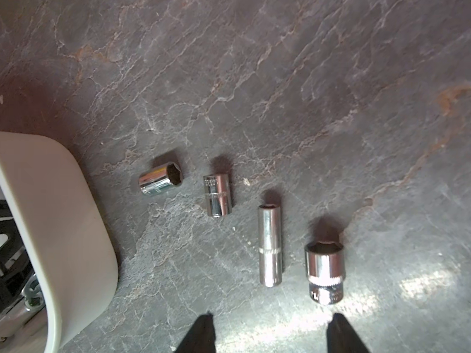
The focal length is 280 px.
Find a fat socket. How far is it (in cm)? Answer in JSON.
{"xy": [324, 272], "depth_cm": 16.0}
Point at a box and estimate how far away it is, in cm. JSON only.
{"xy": [68, 205], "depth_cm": 19.5}
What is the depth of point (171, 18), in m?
0.19
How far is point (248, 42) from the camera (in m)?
0.18
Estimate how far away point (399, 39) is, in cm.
15.9
